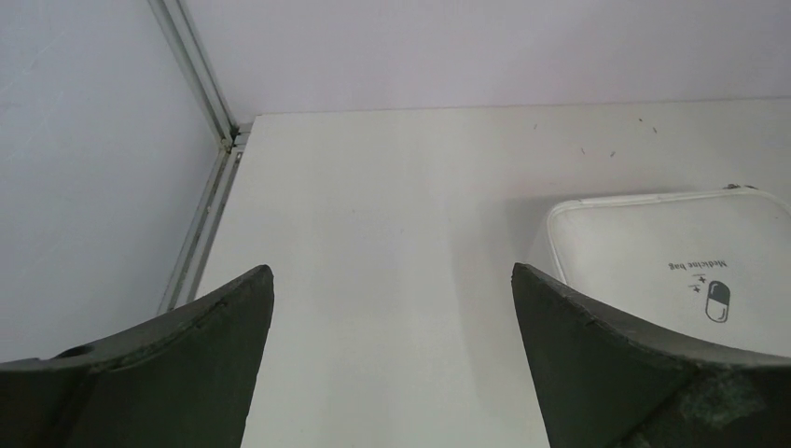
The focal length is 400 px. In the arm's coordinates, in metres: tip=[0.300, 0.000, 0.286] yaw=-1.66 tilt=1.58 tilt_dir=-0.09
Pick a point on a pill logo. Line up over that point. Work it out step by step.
Pill logo: pixel (717, 299)
Spot straight below the gripper: (408, 442)
Gap right in the picture: about 0.271 m
Gap up in the picture: about 0.091 m
Picture right, in the arm's axes = (cos(yaw), sin(yaw)) = (cos(-1.66), sin(-1.66)) = (-0.089, -0.996)
Picture up, in the arm's axes = (-sin(yaw), cos(yaw)) = (0.996, -0.089)
Move = gap right * picture right + gap up * picture up = 0.271 * (-0.089, -0.996) + 0.091 * (0.996, -0.089) = (0.067, -0.278) m
Target = tip + move = (0.300, 0.000) + (0.067, -0.278) = (0.367, -0.278) m
Length of the move = sqrt(0.067^2 + (-0.278)^2) = 0.286 m
Lined up before moving (within 0.02 m)? 0.286 >= 0.02, so no
